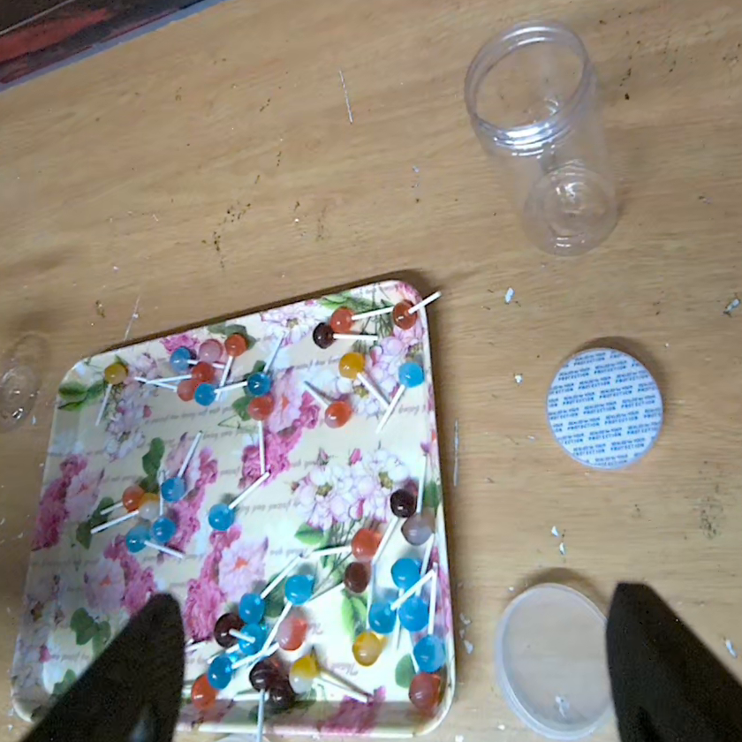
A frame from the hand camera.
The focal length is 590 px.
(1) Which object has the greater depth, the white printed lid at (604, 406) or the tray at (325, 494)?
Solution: tray
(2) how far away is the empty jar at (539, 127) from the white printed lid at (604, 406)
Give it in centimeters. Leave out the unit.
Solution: 13.1
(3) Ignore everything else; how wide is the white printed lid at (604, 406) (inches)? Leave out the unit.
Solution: 2.1
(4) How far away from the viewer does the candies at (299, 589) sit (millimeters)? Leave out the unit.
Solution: 315
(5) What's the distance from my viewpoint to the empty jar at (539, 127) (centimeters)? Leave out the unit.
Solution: 23.1
